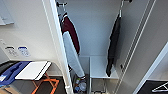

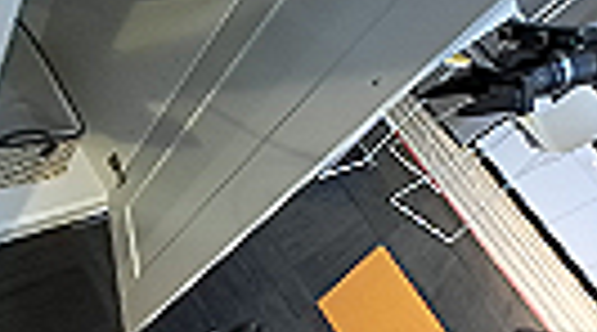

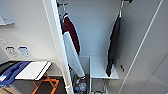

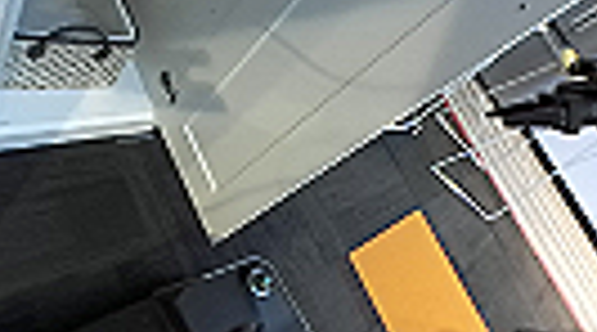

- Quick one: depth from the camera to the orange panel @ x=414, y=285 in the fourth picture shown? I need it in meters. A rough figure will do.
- About 1.6 meters
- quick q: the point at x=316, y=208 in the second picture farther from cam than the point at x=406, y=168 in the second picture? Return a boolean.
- False
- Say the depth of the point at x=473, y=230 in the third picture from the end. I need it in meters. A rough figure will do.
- About 2.7 meters
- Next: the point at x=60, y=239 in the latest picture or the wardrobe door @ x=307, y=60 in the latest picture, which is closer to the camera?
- The wardrobe door @ x=307, y=60 in the latest picture
